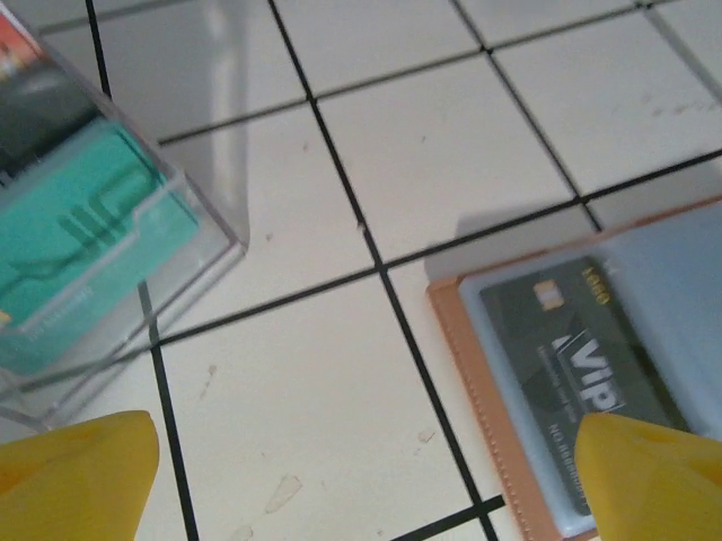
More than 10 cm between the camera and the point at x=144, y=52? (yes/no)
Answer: Yes.
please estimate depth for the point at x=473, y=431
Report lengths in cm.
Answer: Roughly 17.0 cm.
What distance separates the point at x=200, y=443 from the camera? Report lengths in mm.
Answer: 169 mm or so.
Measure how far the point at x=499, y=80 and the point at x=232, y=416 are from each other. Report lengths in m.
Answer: approx 0.208 m
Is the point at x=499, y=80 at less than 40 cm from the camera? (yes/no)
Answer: Yes.
